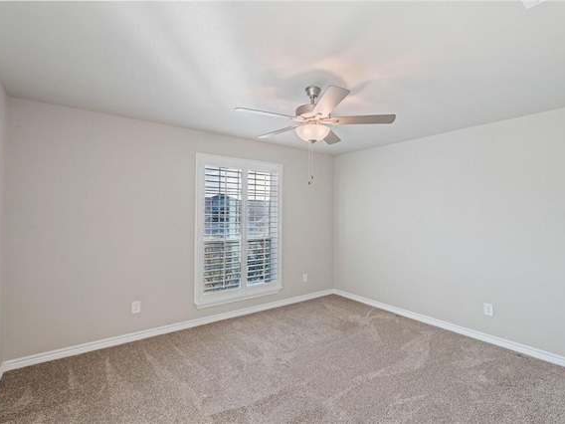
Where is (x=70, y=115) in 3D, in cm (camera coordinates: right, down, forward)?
(-207, -94, 304)

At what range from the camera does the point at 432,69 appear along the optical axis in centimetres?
211

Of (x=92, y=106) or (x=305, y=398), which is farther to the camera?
(x=92, y=106)

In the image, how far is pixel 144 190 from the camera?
3445 millimetres

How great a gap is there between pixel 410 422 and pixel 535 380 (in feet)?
4.50

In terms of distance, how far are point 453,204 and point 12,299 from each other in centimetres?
466

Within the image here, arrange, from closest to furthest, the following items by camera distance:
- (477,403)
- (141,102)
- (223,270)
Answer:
(477,403)
(141,102)
(223,270)

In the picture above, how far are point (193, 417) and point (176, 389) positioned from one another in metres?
0.40

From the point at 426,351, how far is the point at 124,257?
3.31m

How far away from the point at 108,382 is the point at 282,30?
292 cm

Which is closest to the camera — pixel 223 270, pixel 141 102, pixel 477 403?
pixel 477 403

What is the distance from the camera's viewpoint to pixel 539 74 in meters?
2.15

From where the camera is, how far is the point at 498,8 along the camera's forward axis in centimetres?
149

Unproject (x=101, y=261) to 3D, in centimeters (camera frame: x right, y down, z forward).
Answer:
(-186, 51, 320)

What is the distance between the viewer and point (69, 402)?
89.9 inches

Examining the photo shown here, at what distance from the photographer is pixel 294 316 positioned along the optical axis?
4118mm

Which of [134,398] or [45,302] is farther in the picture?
[45,302]

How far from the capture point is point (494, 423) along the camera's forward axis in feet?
6.54

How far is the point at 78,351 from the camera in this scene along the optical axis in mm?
3049

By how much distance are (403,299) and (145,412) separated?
333 cm

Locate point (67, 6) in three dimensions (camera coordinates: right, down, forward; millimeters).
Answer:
(-1080, -1033, 1564)

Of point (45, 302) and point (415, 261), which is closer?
point (45, 302)

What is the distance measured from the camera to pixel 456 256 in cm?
362
